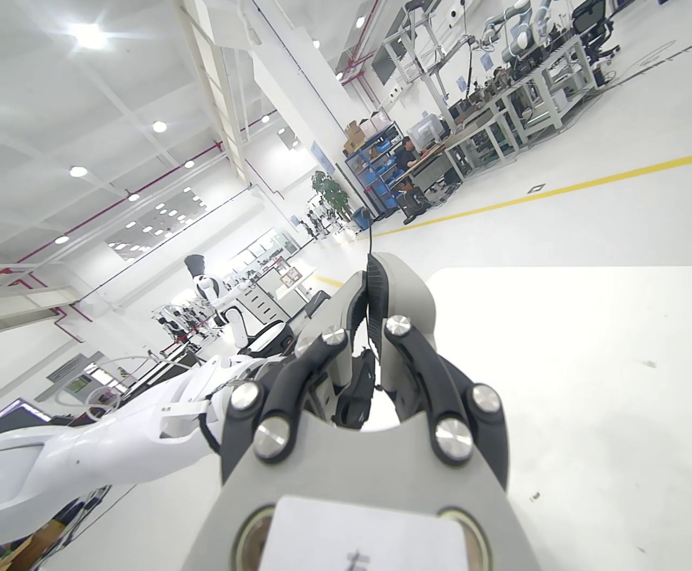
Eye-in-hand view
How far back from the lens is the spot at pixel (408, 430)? 6.1 centimeters.
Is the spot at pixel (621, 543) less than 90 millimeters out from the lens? No.
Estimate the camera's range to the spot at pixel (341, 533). 4.6 centimeters.
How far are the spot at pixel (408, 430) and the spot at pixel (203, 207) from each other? 783.1 centimeters.
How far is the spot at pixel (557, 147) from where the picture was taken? 275.0 centimeters.
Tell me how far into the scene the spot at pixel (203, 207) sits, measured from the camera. 637.5 centimeters.
